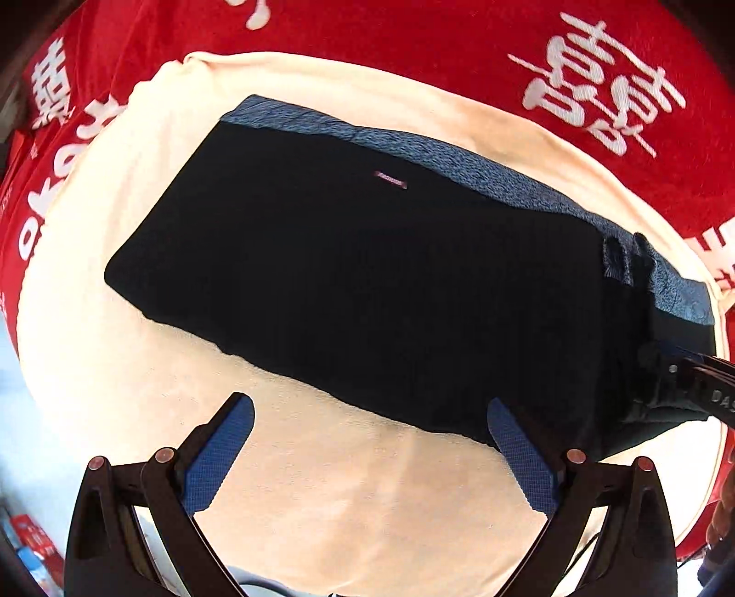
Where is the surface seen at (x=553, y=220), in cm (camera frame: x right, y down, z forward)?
(15.4, -7.8, 19.3)

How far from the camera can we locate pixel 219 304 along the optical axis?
0.172m

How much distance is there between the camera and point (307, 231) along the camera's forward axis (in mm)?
182

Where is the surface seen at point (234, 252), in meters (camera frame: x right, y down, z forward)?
(-0.093, -0.042, 0.176)

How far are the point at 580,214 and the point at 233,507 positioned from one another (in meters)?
0.400

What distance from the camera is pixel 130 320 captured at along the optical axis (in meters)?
0.188

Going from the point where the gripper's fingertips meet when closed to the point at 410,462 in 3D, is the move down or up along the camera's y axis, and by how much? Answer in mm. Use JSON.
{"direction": "down", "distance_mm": 71}

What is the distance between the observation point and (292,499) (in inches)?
6.83

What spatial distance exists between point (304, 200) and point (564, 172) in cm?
25.2

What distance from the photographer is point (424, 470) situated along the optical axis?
0.590ft

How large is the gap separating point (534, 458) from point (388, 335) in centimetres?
11.7

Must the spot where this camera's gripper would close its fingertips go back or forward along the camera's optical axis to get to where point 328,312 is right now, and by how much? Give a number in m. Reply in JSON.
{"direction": "forward", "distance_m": 0.043}

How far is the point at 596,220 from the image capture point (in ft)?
0.657

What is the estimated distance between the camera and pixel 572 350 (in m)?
0.165

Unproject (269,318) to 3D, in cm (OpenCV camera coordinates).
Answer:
(-6.4, 0.3, 17.2)

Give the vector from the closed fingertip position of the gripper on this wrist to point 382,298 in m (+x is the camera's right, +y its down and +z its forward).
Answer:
(0.008, -0.044, 0.045)

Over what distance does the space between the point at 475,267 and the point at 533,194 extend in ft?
0.352

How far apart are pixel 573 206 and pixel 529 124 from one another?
0.102 m

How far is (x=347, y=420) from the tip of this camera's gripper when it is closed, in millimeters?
73

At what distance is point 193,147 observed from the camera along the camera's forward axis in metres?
0.217

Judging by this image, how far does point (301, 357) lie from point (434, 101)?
0.263 metres

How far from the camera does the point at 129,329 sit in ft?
0.613
